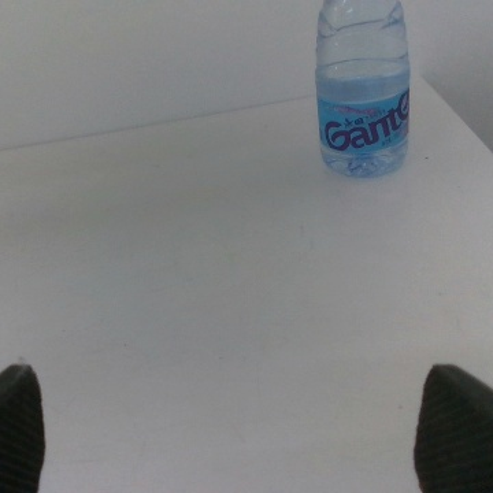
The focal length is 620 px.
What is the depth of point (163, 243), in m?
0.440
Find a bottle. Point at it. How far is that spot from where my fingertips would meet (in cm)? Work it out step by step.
Where the fingertips would meet: pixel (231, 410), depth ≈ 11.9 cm
Bottle: pixel (363, 62), depth ≈ 41.8 cm
Forward = object depth - fingertip depth = 41.8 - 11.9 = 29.9 cm
Right of the fingertips ≈ 10.5 cm
Down from the fingertips ≈ -15.4 cm
Straight-line distance = √(forward² + right² + down²) = √(29.9² + 10.5² + (-15.4)²) = 35.2 cm
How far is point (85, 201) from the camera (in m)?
0.509
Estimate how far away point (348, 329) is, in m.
0.335
